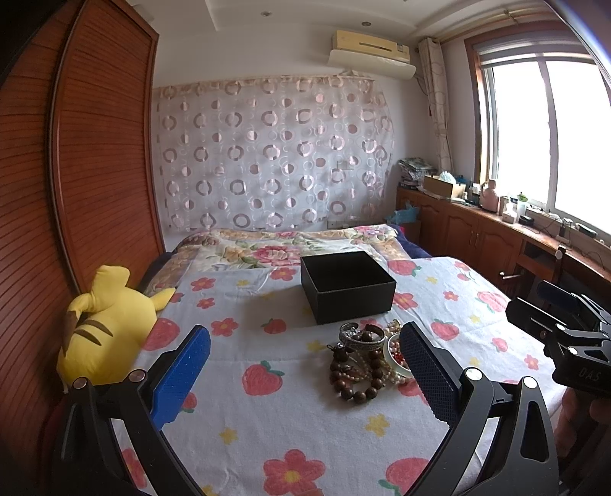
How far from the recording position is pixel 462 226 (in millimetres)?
1418

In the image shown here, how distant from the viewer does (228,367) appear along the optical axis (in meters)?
0.262

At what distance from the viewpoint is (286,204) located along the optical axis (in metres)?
2.138

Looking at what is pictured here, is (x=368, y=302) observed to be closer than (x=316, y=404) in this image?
No

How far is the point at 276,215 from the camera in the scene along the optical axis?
2.163 meters

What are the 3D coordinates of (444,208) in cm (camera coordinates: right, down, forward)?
(109.7, -40.0, 158.6)

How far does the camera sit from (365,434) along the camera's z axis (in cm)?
17.8

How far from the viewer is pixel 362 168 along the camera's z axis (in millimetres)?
2079

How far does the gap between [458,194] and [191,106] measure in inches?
94.78

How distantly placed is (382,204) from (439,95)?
1308 millimetres

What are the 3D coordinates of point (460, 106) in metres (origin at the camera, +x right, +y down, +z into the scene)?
(1.444, -1.429, 1.473)

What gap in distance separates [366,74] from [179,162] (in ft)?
6.469

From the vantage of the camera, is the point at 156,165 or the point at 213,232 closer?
the point at 213,232

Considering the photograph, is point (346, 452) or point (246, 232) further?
point (246, 232)

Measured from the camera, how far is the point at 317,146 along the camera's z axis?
77.12 inches

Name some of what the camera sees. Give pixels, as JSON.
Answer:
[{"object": "yellow plush toy", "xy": [103, 328]}]

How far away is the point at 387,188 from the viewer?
2209 millimetres

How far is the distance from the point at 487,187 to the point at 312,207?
61.55 inches
